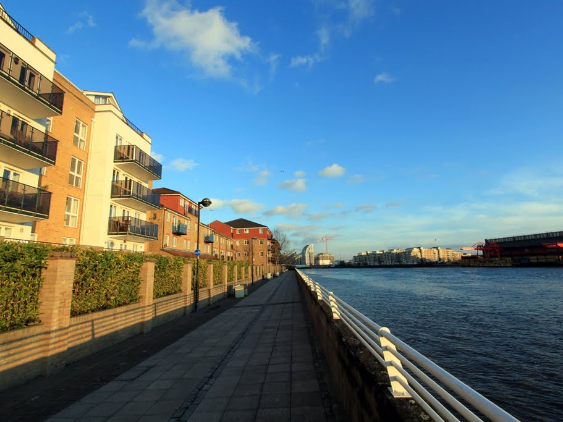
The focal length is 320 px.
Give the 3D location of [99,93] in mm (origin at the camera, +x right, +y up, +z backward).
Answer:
(-14364, 9254, -25215)

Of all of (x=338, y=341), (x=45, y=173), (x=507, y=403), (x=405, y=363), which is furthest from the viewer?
(x=45, y=173)

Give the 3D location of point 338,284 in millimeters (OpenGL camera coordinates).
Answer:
(10410, -13312, -57258)

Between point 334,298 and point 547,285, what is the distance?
4820cm

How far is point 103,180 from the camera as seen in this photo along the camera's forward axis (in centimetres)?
2223

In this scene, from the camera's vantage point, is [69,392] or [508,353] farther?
[508,353]

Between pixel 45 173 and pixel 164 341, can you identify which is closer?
pixel 164 341

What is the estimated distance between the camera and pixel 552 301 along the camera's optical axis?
88.0 ft

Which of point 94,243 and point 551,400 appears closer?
point 551,400

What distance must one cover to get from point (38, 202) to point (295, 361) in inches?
603

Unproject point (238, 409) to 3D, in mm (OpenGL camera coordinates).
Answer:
(-717, -3301, -5273)

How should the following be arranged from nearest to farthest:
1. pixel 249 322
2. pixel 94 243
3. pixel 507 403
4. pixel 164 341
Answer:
pixel 507 403
pixel 164 341
pixel 249 322
pixel 94 243

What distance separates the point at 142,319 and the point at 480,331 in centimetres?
1643

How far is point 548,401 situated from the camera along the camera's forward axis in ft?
28.5

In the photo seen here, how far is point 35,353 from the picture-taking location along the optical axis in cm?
723

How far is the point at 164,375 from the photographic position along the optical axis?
7365 millimetres

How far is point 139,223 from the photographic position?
2503 cm

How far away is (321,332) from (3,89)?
17.5 m

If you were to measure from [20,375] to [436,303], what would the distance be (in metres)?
28.4

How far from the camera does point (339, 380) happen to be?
520 centimetres

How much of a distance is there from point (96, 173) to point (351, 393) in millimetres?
23253

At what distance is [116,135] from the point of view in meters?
23.8

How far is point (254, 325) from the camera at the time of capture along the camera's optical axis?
12.9 m
